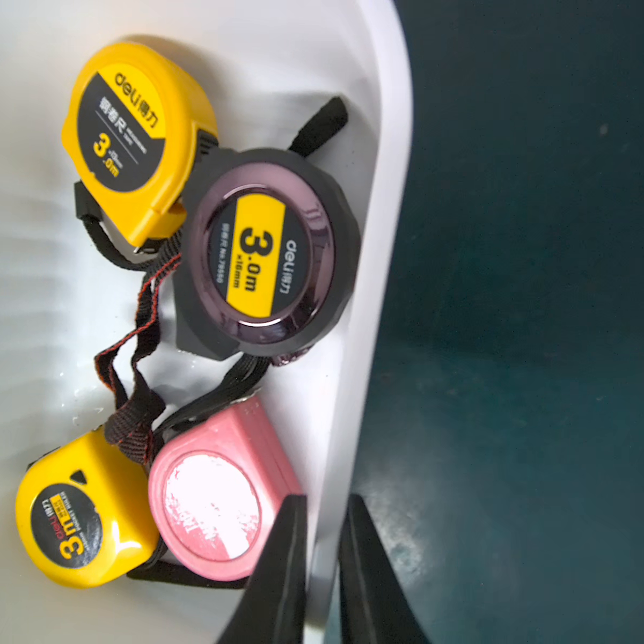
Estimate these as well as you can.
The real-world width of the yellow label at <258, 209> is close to 1.4 centimetres.
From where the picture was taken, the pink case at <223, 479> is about 13.1 centimetres away.
